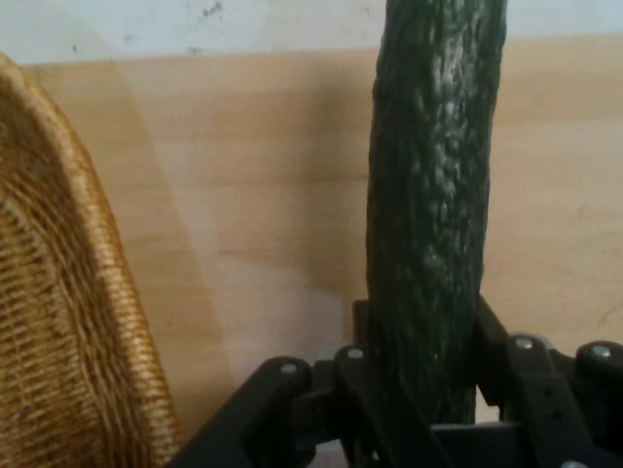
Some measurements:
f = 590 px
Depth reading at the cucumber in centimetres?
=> around 14.7 centimetres
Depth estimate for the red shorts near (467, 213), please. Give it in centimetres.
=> no red shorts visible
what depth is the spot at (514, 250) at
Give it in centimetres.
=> around 26.2 centimetres
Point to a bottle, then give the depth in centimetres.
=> not in frame
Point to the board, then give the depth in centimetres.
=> (263, 194), 26.9 centimetres
